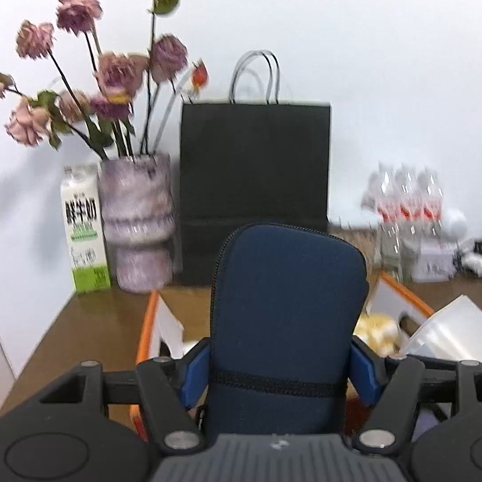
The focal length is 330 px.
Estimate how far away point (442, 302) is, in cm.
55.4
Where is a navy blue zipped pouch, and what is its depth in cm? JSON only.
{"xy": [289, 302], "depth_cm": 13.3}
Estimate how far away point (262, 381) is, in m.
0.13
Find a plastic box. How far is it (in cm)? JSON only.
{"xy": [458, 333], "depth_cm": 16.7}
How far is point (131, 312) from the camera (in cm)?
50.1
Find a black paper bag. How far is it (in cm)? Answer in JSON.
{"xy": [255, 177], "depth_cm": 54.1}
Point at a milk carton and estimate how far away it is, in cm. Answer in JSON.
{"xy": [84, 235], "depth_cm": 52.4}
